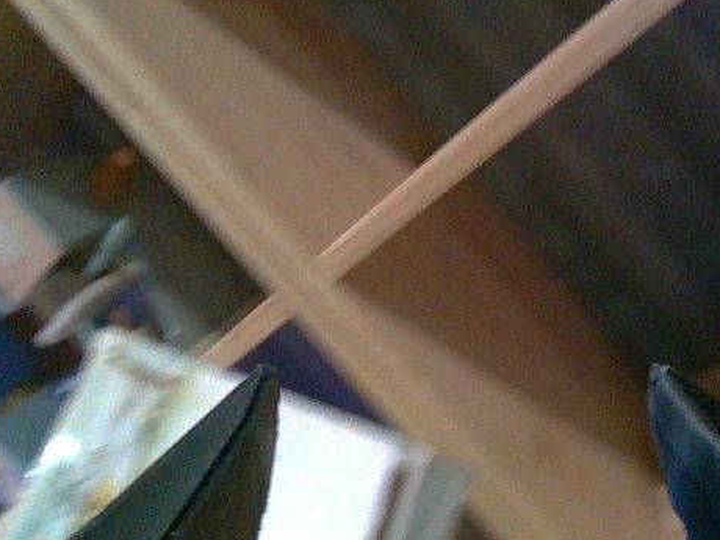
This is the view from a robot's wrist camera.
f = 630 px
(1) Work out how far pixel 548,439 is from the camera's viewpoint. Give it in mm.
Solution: 435 mm
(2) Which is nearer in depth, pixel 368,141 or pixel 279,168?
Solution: Pixel 279,168
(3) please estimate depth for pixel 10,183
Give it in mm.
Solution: 516 mm
